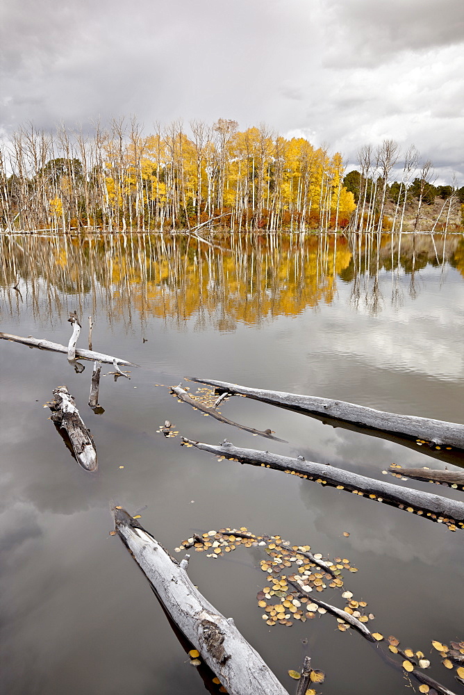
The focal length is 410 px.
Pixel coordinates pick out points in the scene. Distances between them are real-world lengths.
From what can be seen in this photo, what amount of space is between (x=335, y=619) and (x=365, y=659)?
465 millimetres

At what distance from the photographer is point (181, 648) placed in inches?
165

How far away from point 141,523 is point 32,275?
84.2 ft

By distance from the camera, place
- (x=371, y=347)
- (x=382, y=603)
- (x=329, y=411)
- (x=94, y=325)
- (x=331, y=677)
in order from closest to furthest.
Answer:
1. (x=331, y=677)
2. (x=382, y=603)
3. (x=329, y=411)
4. (x=371, y=347)
5. (x=94, y=325)

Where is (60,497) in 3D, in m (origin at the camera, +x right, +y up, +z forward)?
(-2.70, -2.36, 6.52)

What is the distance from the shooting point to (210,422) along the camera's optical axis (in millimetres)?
8828

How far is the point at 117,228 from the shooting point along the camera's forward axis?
71188 mm

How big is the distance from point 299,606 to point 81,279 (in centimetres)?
2487

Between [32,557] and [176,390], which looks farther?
[176,390]

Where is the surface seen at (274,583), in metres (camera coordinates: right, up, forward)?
(0.50, -2.77, 4.86)

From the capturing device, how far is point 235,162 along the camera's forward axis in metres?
78.2

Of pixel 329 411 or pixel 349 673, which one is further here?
pixel 329 411

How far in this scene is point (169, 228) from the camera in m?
74.6

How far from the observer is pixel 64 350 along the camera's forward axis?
43.1 feet

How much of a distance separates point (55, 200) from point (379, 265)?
64.2 metres

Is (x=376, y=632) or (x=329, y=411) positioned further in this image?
(x=329, y=411)

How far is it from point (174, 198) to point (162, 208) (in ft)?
27.1

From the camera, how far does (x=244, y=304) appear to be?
65.7ft

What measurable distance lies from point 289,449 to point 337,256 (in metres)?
34.8

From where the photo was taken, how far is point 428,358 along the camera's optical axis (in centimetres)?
1261

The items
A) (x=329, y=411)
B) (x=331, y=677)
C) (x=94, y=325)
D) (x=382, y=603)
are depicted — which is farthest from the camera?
(x=94, y=325)

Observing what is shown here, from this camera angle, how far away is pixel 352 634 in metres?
4.27

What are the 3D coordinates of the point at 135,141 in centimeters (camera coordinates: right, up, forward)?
(-1691, 3620, 7262)
